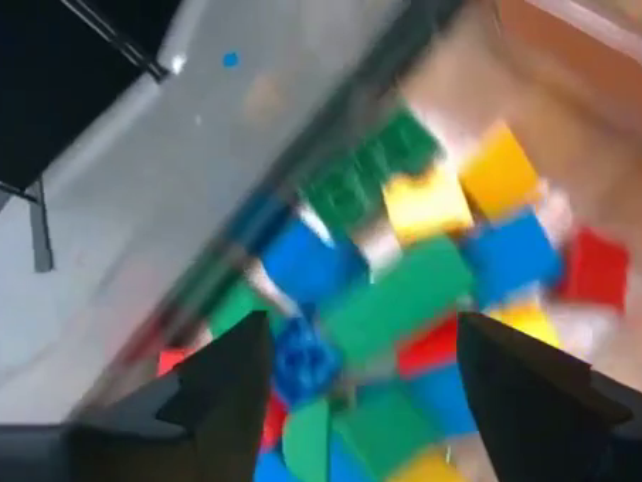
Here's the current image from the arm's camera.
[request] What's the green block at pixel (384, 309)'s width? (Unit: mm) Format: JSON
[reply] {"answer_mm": 25}
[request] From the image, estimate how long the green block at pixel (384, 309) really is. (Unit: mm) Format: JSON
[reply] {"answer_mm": 60}
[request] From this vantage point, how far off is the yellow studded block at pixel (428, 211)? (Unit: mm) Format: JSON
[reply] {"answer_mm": 189}
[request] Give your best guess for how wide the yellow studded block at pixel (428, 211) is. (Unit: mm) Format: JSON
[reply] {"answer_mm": 31}
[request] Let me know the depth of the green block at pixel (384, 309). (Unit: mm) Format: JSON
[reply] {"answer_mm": 184}
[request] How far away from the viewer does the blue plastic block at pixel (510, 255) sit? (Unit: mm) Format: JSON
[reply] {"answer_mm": 183}
